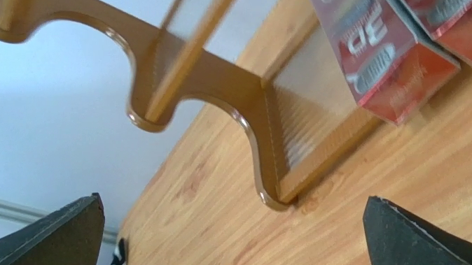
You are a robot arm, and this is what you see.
the red toothpaste carton located at (396, 64) approach depth from the fingertips ... 13.7cm
L/R of the red toothpaste carton located at (396, 64) w.r.t. gripper ... Right
